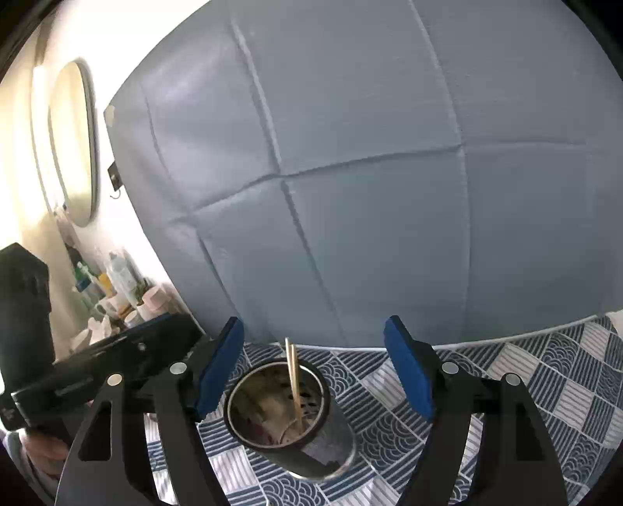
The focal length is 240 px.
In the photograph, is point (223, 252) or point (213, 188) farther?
point (223, 252)

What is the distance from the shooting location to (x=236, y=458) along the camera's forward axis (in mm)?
263

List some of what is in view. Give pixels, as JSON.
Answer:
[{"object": "patterned cloth", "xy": [545, 373]}]

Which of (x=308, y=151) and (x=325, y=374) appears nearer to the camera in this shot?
(x=308, y=151)

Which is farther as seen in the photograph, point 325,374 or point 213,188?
point 325,374

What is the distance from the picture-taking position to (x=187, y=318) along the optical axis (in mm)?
543

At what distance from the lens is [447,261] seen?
260mm

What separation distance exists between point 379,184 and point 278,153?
120mm

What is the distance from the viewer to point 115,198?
0.42 m

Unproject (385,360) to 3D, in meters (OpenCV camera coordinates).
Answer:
(0.127, 0.172, 0.368)

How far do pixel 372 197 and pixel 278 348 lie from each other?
1.172 ft

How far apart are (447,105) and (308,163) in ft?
0.55

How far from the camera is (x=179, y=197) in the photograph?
348mm

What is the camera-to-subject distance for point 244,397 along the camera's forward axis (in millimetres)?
217

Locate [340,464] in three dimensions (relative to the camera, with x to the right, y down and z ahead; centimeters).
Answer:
(3.7, 25.2, 21.2)

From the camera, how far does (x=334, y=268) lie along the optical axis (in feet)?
1.05

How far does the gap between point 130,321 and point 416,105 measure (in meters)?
0.76

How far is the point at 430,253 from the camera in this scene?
0.863 feet
